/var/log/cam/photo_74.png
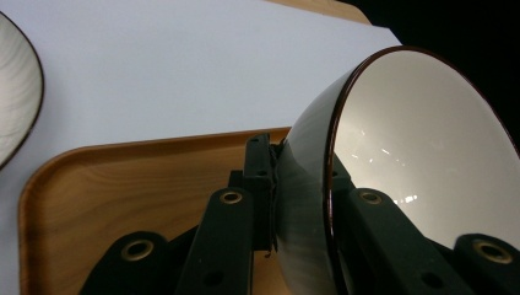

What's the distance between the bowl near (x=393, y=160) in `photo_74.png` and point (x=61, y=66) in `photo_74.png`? 24.6 centimetres
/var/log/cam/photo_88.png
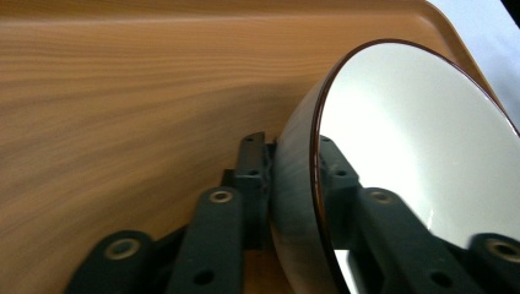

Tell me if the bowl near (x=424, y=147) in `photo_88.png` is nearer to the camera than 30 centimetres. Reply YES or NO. YES
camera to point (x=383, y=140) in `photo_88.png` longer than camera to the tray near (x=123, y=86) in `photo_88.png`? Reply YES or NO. YES
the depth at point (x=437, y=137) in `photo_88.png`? 16.5 centimetres
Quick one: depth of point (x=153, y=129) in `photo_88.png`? 11.3 centimetres
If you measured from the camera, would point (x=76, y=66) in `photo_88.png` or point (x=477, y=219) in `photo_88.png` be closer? point (x=76, y=66) in `photo_88.png`
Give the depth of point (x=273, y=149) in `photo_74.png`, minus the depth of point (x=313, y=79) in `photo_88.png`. -5.3 centimetres
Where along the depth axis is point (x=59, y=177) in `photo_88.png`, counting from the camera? 9.4 centimetres
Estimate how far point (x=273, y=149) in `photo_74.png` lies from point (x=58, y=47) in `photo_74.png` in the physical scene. 20.0 centimetres
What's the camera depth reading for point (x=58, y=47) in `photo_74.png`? 20.2 centimetres
